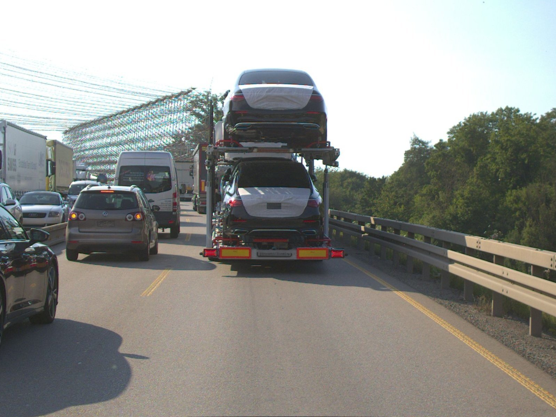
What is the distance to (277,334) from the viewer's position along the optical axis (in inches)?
493

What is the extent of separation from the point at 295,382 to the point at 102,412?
1.98 metres

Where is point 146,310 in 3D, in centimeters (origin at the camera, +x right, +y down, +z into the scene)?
(-166, 127, 1504)

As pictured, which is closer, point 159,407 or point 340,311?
point 159,407

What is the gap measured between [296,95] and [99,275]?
4632 mm

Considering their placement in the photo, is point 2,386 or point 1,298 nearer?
point 2,386

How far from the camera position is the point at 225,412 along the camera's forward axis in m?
8.24

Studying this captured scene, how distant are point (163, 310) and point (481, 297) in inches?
189

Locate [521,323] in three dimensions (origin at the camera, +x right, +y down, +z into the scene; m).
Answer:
(2.96, 1.39, 14.48)

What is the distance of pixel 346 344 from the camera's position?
38.8ft

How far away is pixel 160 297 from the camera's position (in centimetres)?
1661

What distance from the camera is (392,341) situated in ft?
39.8

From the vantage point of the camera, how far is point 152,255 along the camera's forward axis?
24.7 meters

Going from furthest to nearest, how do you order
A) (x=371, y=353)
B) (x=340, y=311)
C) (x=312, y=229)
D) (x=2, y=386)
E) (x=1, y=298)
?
1. (x=312, y=229)
2. (x=340, y=311)
3. (x=371, y=353)
4. (x=1, y=298)
5. (x=2, y=386)

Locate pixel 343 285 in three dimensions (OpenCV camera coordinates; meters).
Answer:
(1.04, 1.21, 18.96)

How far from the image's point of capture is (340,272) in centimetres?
2131

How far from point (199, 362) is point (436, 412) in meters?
2.86

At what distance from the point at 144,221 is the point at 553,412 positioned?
1665cm

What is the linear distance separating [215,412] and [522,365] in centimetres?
346

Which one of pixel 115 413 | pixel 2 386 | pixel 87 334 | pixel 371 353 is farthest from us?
pixel 87 334

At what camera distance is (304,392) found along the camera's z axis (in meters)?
9.09

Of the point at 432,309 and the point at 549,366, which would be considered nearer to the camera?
the point at 549,366

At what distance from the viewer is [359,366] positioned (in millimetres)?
10395
